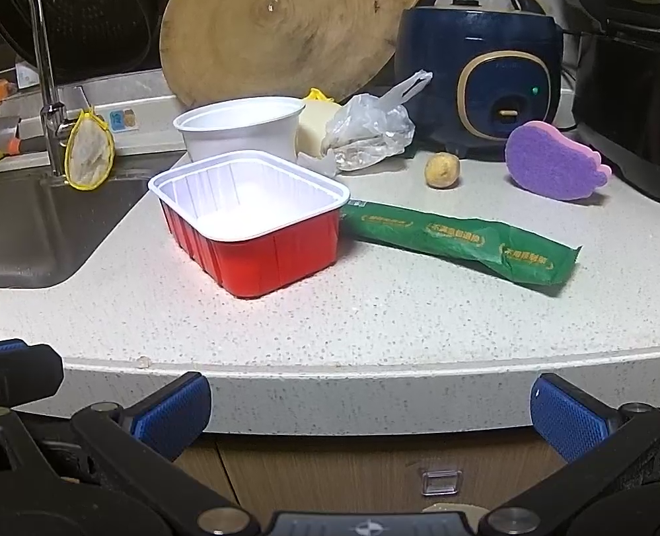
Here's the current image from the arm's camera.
Query: Work out how far the blue cooker at (485, 71) is from the round wooden board at (290, 11).
A) 325 millimeters B) 193 millimeters
Result: A
Query: The round wooden board at (290, 11) is how far from the camera?
A) 225 millimeters B) 657 millimeters C) 384 millimeters
Result: B
Query: Distance from camera: which is greater, the purple sponge at (557, 170) or the curved faucet at (41, 46)?
A) the purple sponge B) the curved faucet
Result: B
Query: Has the blue cooker at (485, 71) got more than 200 millimeters of space between it and the camera?
A) Yes B) No
Result: A
Query: is the green wrapper at (462, 242) closer than 160 millimeters to the camera
A) No B) Yes
Result: A
Query: In this picture, how far from the camera is the spot at (340, 294)?
A) 351 millimeters B) 125 millimeters C) 209 millimeters
Result: A
Query: Which is at less depth: the spot at (29, 312) or the spot at (430, 0)?
A) the spot at (29, 312) B) the spot at (430, 0)
Result: A
